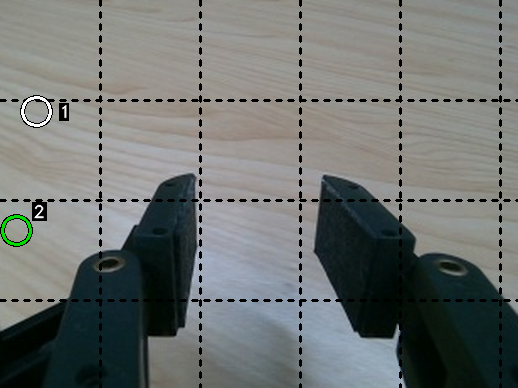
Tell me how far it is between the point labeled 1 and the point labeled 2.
The distance is about 8.2 centimetres.
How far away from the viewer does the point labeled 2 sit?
Its depth is about 14.3 centimetres.
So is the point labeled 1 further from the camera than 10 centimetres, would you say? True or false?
True.
